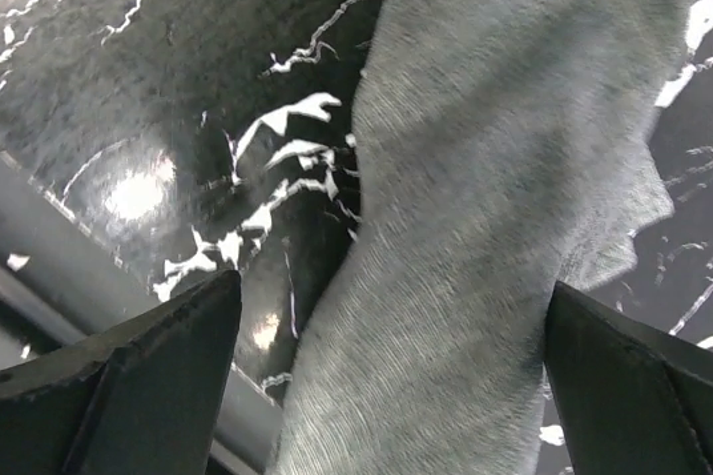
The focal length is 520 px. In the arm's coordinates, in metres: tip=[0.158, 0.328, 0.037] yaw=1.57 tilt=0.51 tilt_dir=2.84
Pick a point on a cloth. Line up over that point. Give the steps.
Cloth: pixel (518, 71)
Going straight down, the gripper lands at: (382, 290)
Offset right in the picture: about 0.039 m
Offset up in the picture: about 0.059 m
Picture right, in the arm's axes = (cos(yaw), sin(yaw)) = (cos(1.57), sin(1.57)) = (0.001, 1.000)
Picture up, in the arm's axes = (-sin(yaw), cos(yaw)) = (-1.000, 0.001)
Move = offset right * picture right + offset up * picture up = 0.039 * (0.001, 1.000) + 0.059 * (-1.000, 0.001) = (-0.059, 0.039) m
Target = tip + move = (0.158, 0.328) + (-0.059, 0.039) = (0.099, 0.367) m
Length of the move = sqrt((-0.059)^2 + 0.039^2) = 0.071 m
Lined up before moving (within 0.02 m)? 0.071 >= 0.02, so no
